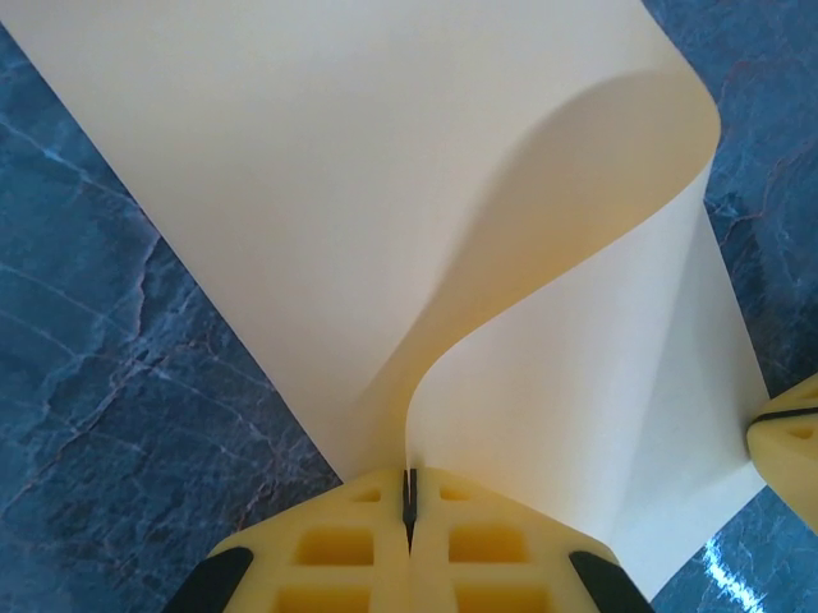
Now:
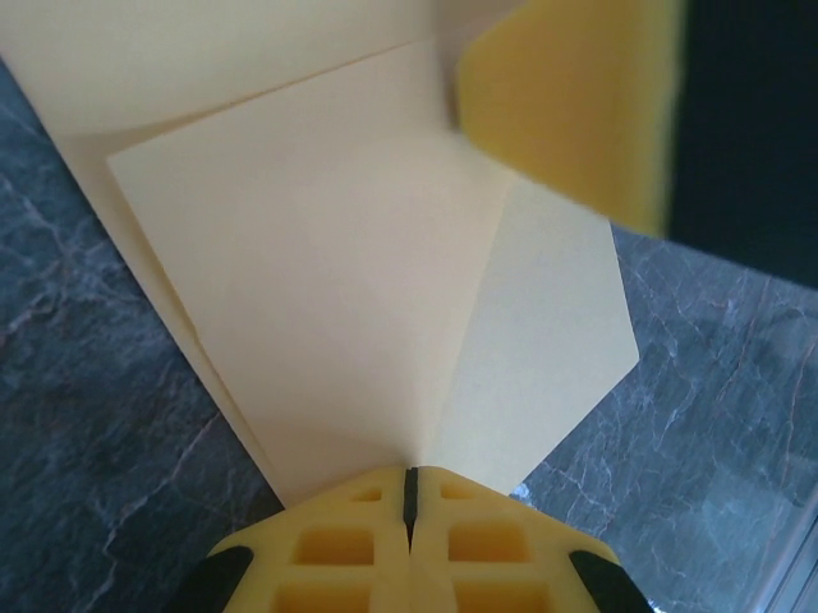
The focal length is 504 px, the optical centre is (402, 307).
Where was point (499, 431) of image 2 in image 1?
[626, 530]
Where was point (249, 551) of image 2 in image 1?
on the gripper
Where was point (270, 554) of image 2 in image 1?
on the gripper
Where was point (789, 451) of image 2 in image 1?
out of view
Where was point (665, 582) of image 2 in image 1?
out of view
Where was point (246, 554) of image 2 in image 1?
on the gripper
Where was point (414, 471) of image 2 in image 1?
on the gripper
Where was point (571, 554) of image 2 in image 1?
on the gripper
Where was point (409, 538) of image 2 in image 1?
on the gripper
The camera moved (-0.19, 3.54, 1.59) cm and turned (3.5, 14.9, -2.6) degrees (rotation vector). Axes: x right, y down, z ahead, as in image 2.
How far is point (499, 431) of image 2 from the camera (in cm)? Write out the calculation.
Match in image 1: (626, 530)
Lens distortion: small
With the camera's turn undone = (626, 530) rotated by (-3.5, -14.9, 2.6) degrees = (476, 556)
Parallax in y = 556 - 431 = 125 px
Pixels from centre = 556 - 307 = 249 px
Depth = (focal length * move down - pixels from centre * move ahead) / parallax = (504 * 3.54 - 249 * 1.59) / 125 = (1784.16 - 395.91) / 125 = 1388.25 / 125 = 11.1 cm
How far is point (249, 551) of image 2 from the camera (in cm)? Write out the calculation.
Match in image 1: it moves with the camera, so can't triangulate
Depth: about 6.3 cm
